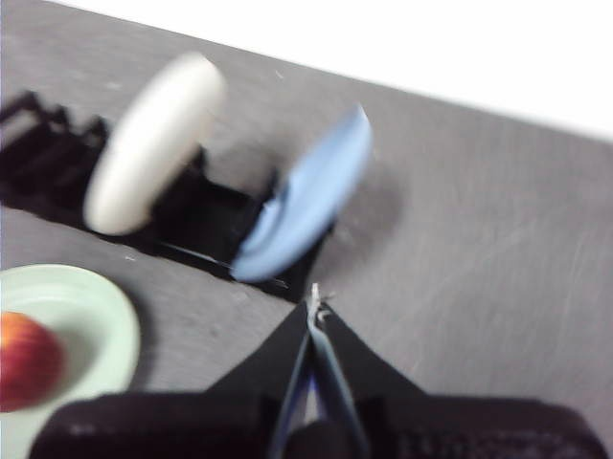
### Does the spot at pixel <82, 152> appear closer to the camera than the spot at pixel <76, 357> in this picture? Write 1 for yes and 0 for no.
0

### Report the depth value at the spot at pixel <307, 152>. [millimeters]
The camera is 603 millimeters from the spot at pixel <307, 152>.

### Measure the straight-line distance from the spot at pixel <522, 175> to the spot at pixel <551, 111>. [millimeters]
Just about 157 millimeters.

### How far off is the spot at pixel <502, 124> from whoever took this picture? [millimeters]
I'd estimate 673 millimeters.

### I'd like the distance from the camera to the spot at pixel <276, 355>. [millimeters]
Roughly 93 millimeters from the viewpoint.

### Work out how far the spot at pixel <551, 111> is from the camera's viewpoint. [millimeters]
Around 672 millimeters.

